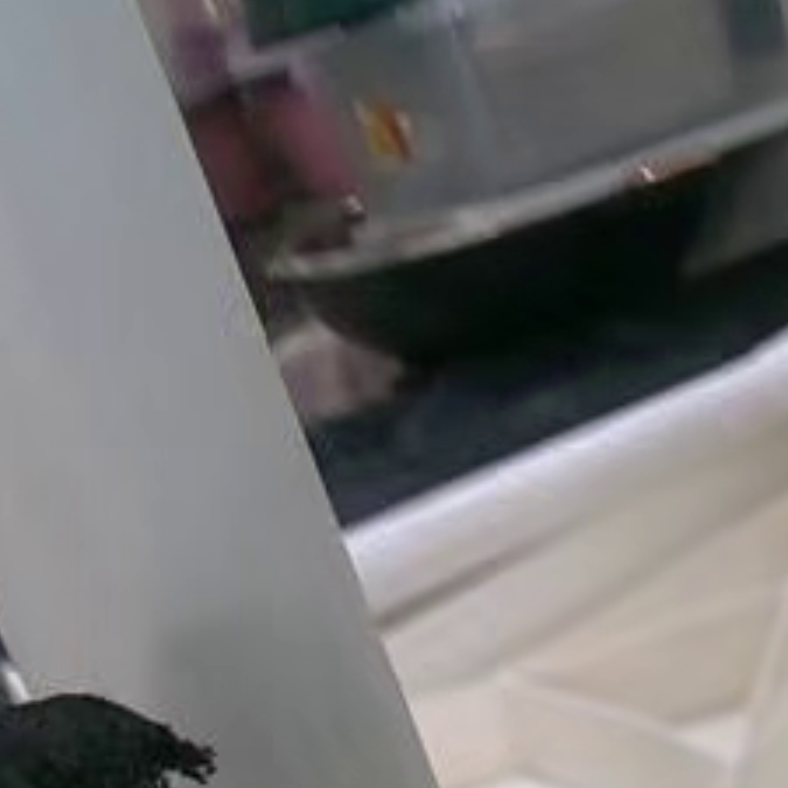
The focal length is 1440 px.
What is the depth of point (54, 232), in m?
0.111
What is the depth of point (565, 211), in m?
0.838
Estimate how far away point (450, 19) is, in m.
0.806
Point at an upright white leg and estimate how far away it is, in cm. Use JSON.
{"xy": [131, 565], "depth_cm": 11.7}
